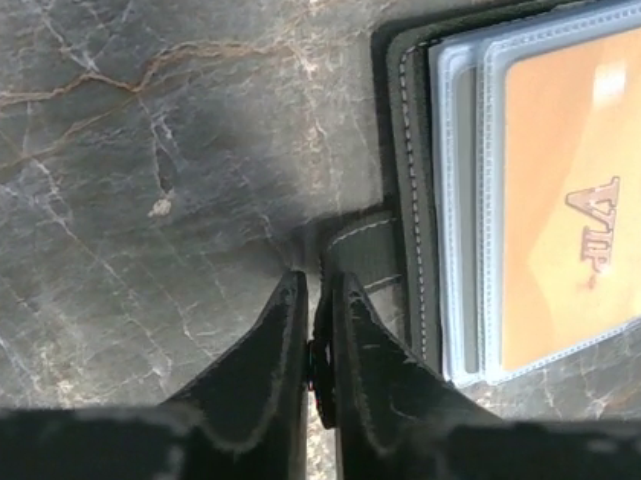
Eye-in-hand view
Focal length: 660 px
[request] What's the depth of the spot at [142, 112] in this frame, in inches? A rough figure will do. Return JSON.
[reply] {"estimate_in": 5}
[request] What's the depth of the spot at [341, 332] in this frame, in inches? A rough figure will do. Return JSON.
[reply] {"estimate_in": 4}
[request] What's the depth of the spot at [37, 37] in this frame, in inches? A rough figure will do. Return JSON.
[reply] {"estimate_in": 4}
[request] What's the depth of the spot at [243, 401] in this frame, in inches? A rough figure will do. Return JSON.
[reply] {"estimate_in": 3}
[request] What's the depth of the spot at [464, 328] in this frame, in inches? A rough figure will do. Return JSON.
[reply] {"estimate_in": 7}
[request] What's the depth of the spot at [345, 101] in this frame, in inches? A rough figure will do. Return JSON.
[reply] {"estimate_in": 5}
